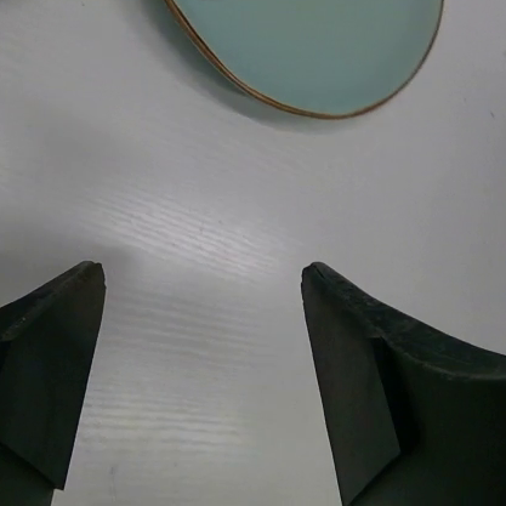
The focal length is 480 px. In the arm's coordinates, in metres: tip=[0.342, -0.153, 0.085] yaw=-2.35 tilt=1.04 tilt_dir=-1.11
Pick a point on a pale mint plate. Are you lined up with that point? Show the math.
Pale mint plate: at (317, 15)
Spot straight below the gripper: (132, 266)
Error right in the image: about 0.097 m
Error up in the image: about 0.134 m
Image right, in the arm's axes = (cos(yaw), sin(yaw)) = (cos(-2.35), sin(-2.35)) = (-0.703, -0.711)
Image up, in the arm's axes = (-sin(yaw), cos(yaw)) = (0.711, -0.703)
Move = error right * image right + error up * image up = 0.097 * (-0.703, -0.711) + 0.134 * (0.711, -0.703) = (0.027, -0.163) m
Goal = tip + move = (0.342, -0.153) + (0.027, -0.163) = (0.369, -0.316) m
Distance to move = sqrt(0.027^2 + (-0.163)^2) = 0.165 m
Lined up (within 0.02 m)? 0.165 >= 0.02, so no
